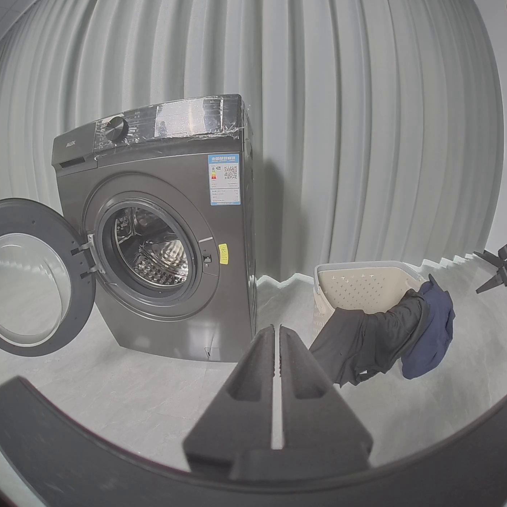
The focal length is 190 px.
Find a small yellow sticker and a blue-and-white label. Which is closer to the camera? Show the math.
Small yellow sticker: at (223, 246), depth ~ 44.4 cm
Blue-and-white label: at (223, 167), depth ~ 38.2 cm
Comparison: 38.2 < 44.4
Answer: blue-and-white label
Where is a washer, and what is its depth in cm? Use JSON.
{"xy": [151, 240], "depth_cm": 75.6}
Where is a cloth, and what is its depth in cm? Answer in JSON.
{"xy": [358, 346], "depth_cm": 40.9}
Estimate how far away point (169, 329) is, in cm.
53.4
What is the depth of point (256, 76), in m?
0.77
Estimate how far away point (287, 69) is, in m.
0.73
